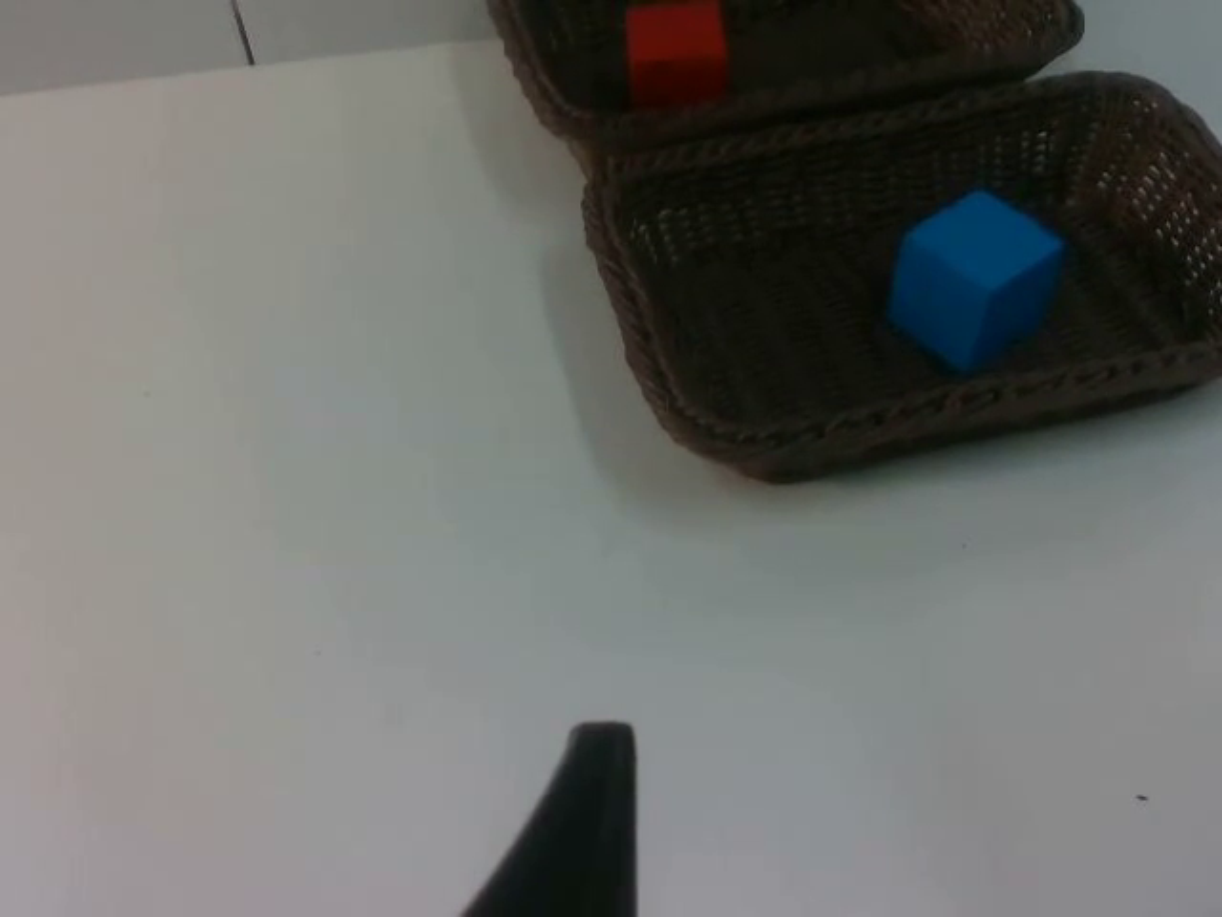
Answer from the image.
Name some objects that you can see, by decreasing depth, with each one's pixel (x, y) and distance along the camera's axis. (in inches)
brown wicker basket: [787, 58], 27.3 in
red cube: [676, 50], 23.7 in
brown wicker basket: [747, 277], 22.5 in
blue cube: [980, 276], 19.4 in

